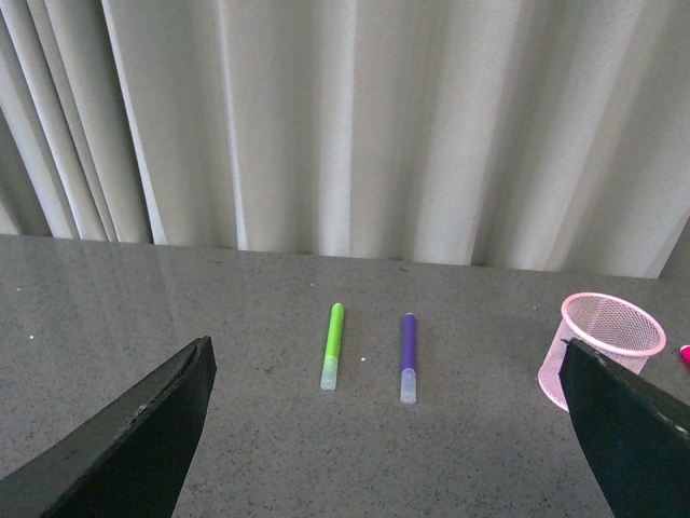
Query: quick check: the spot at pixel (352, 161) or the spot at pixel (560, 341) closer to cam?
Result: The spot at pixel (560, 341).
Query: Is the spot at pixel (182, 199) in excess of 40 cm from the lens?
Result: Yes.
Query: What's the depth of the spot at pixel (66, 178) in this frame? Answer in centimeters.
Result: 63.8 cm.
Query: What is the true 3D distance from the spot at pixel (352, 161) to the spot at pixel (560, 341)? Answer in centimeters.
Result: 34.4 cm.
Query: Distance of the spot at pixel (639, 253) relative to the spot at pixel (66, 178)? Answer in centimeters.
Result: 88.3 cm.
